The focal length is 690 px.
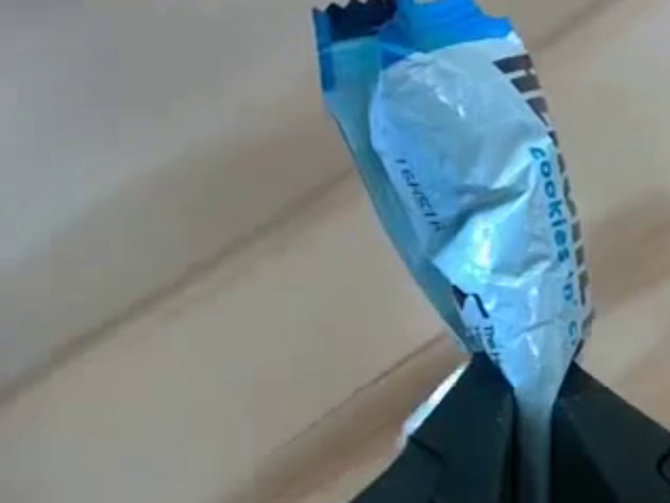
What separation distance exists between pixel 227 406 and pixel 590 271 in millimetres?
114

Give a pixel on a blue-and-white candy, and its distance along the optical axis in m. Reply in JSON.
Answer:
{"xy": [474, 199], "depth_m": 0.093}

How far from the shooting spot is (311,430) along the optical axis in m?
0.199

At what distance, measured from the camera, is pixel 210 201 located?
0.676 ft

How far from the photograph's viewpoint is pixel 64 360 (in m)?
0.203

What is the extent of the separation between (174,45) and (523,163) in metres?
0.146

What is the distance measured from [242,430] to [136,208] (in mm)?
69

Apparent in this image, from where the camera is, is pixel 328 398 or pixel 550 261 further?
pixel 328 398

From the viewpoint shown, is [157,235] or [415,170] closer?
[415,170]

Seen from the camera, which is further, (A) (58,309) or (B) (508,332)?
(A) (58,309)

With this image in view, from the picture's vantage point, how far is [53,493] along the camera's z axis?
7.86 inches

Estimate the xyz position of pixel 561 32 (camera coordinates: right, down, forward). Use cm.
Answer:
(7.1, -6.9, 20.8)

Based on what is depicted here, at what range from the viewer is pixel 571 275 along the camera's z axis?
3.67 inches

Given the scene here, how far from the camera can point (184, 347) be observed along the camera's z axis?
202 mm

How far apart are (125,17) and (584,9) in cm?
13.8

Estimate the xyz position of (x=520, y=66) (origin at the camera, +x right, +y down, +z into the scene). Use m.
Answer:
(0.027, -0.027, 0.096)

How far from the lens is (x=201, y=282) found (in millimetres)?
204

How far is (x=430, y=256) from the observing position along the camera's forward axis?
98 mm
